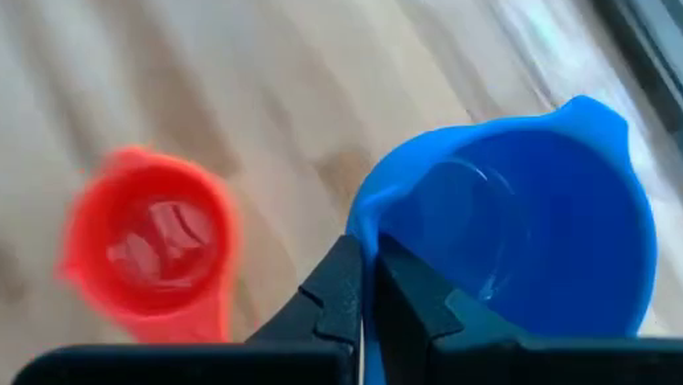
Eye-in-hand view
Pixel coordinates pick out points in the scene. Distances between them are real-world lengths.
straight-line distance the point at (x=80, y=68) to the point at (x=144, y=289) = 6 inches
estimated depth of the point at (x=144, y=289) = 9 inches
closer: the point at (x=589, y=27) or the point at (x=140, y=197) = the point at (x=140, y=197)
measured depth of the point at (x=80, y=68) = 11 inches
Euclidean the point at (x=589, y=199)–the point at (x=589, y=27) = 12 inches
